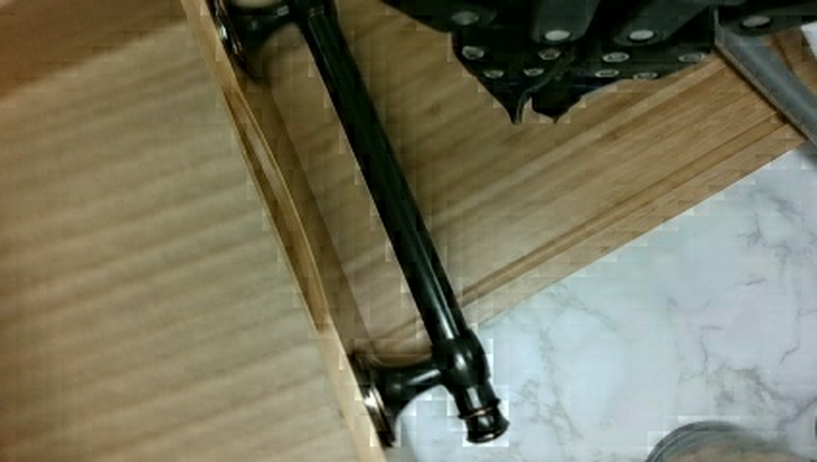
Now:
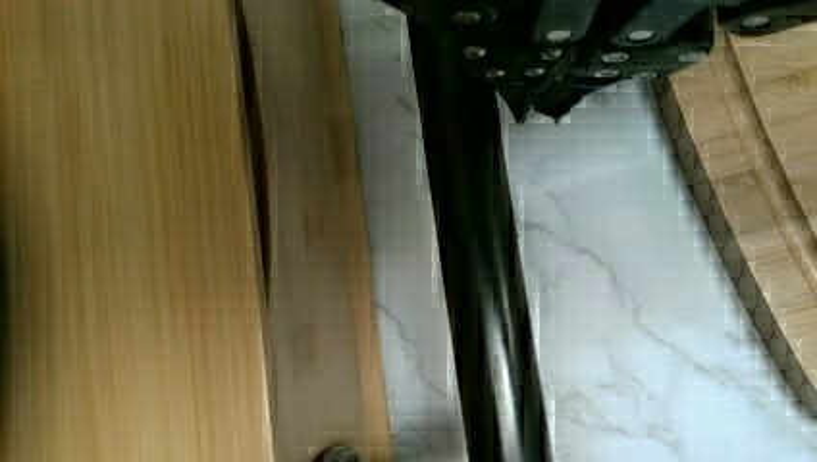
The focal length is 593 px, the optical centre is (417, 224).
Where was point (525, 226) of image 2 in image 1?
[138, 343]
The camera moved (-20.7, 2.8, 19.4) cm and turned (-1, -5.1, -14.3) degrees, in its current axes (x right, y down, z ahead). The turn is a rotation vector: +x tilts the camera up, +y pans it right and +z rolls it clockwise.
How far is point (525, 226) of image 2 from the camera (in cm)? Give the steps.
In image 1: (138, 343)
Lens distortion: small
Without the rotation = (138, 343) rotated by (1, 5.1, 14.3) degrees = (182, 265)
Shift in x = 182 - 525 = -343 px
Pixels from centre = 182 - 417 = -235 px
Depth = (focal length · move right - pixels from centre · move ahead) / shift = (593 · (-20.7) - (-235) · 19.4) / (-343) = (-12275.1 - (-4559)) / (-343) = -7716.1 / (-343) = 22.5 cm
